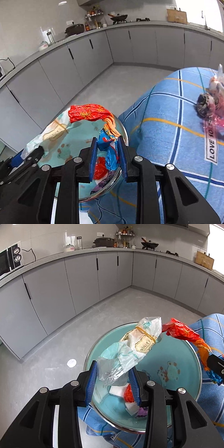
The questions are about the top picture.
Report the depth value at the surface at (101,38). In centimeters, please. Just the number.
140.0

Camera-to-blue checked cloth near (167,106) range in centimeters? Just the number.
19.1

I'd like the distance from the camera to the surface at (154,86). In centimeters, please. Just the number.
27.3

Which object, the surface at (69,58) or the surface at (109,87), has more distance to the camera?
surface at (109,87)

